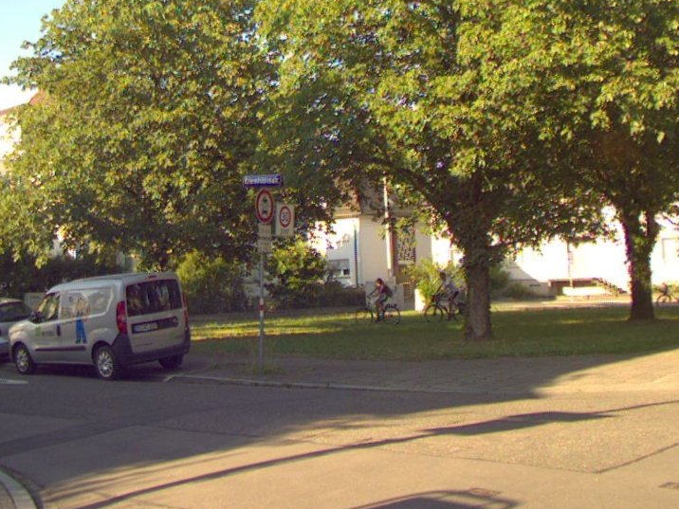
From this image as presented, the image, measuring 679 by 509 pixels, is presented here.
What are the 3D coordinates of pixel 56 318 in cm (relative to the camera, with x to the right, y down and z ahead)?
(-541, 121, 1756)

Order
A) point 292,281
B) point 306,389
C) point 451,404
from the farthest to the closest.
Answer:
point 292,281, point 306,389, point 451,404

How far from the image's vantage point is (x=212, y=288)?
1681 inches

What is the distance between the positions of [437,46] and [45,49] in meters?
10.7

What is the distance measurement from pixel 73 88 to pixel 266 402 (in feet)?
51.8

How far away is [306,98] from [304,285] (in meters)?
29.6

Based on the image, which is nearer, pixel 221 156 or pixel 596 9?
pixel 596 9

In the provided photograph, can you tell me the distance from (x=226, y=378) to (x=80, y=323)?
340 centimetres

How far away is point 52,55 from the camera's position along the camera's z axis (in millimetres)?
23803

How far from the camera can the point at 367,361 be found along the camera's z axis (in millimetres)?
16897

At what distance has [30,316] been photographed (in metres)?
18.2

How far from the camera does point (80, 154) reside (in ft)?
92.7

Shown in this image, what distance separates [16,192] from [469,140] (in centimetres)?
1168

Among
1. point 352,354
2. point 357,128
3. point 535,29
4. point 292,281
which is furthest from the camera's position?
point 292,281

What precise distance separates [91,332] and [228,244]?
1111 centimetres

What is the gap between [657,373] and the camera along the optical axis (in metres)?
15.5

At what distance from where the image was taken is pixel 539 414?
10589 millimetres

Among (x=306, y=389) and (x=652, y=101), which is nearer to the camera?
(x=306, y=389)

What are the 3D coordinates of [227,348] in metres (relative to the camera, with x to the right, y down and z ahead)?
(-2.35, 1.91, 19.82)

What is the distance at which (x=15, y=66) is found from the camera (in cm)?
2515

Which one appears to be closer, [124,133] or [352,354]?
[352,354]

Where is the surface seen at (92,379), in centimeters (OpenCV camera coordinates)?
(-397, 198, 1493)

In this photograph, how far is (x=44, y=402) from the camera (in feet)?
38.6
